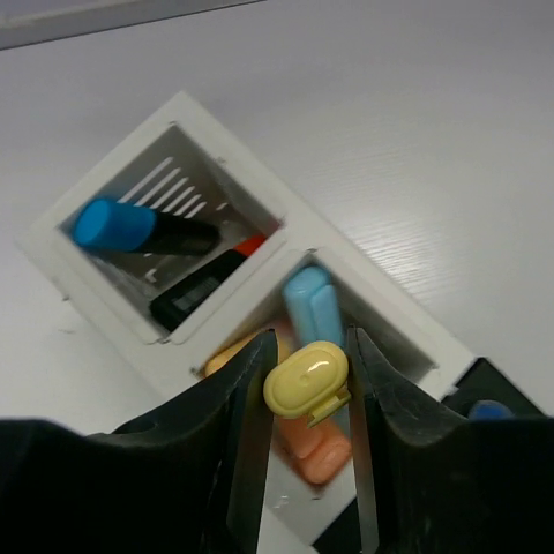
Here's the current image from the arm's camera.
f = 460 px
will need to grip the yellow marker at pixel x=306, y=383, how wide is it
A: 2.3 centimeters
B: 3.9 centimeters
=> A
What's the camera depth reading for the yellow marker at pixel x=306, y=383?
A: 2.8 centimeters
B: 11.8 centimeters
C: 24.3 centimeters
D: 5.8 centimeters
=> B
